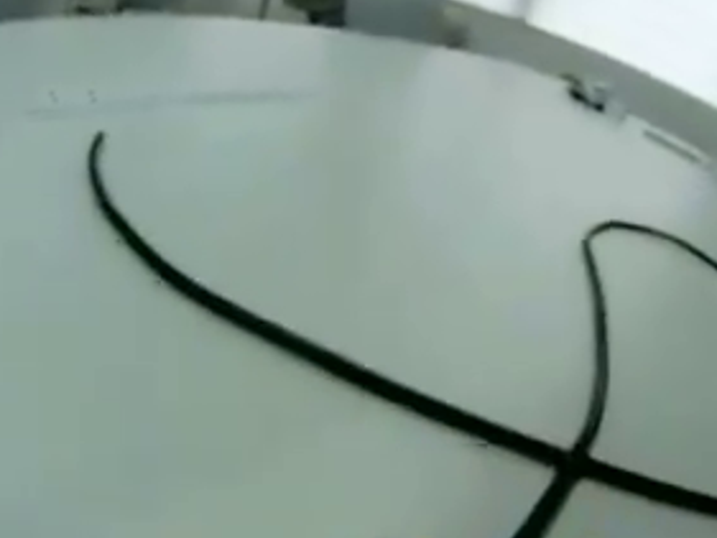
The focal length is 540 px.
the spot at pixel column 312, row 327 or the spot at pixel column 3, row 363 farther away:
spot at pixel column 312, row 327
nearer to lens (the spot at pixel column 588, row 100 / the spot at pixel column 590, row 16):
spot at pixel column 588, row 100
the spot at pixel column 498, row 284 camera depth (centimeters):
28
